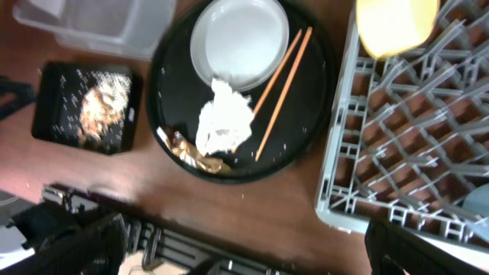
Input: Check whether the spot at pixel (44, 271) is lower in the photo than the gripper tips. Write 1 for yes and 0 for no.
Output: 1
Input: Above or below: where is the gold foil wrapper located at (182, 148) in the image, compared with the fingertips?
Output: above
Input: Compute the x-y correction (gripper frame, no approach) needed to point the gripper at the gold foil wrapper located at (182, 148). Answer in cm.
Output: left by 11.4 centimeters, down by 14.0 centimeters
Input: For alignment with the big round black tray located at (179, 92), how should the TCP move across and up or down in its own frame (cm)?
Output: left by 13.1 centimeters, down by 5.6 centimeters
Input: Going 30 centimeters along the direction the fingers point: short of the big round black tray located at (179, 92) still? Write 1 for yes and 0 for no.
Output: 1
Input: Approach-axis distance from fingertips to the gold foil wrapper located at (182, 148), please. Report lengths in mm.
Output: approx. 339 millimeters
